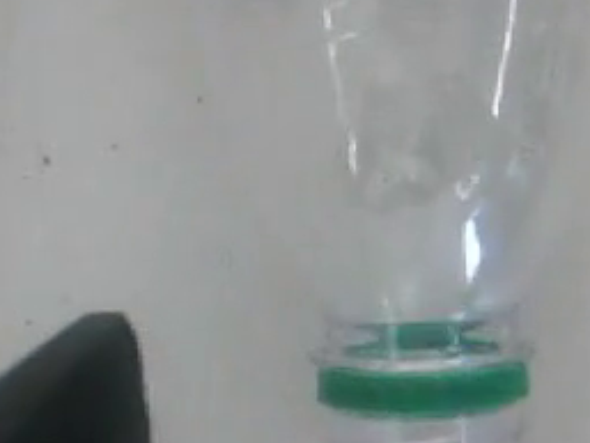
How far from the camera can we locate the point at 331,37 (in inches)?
7.88

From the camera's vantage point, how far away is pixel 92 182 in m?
0.21

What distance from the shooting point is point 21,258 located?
8.32 inches

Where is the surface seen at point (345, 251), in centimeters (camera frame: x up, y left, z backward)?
(-0.5, -0.9, -19.9)

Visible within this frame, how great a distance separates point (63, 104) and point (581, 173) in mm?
93

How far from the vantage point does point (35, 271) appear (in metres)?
0.21

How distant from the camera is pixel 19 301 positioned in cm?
21.1

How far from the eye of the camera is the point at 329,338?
0.20 m

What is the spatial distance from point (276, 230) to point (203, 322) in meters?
0.02

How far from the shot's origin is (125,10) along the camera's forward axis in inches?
8.20

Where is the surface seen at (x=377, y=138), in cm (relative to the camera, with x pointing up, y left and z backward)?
(1.5, -1.4, -19.8)

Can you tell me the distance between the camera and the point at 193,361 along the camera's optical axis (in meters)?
0.20

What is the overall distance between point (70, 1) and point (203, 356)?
0.224ft

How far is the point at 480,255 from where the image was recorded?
0.636 feet

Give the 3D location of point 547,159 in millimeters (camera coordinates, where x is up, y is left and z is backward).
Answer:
(11, -43, -192)

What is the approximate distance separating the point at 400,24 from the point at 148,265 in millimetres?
62

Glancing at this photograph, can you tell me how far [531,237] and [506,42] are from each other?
3.4 centimetres
